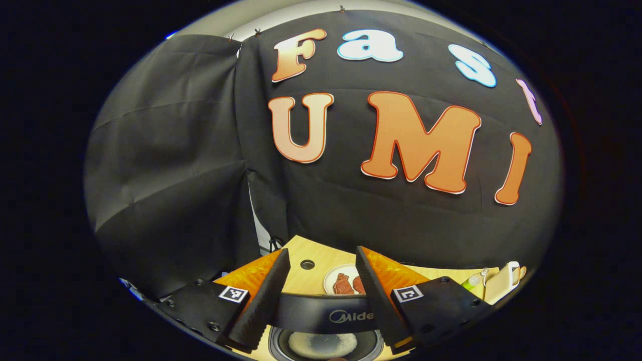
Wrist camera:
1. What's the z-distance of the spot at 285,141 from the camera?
about 26.0 inches
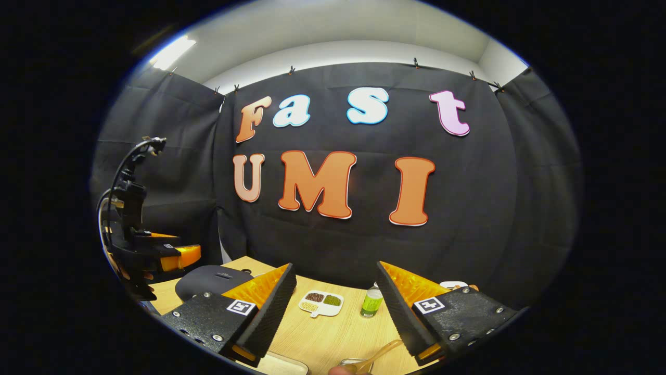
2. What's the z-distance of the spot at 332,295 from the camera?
about 22.7 inches
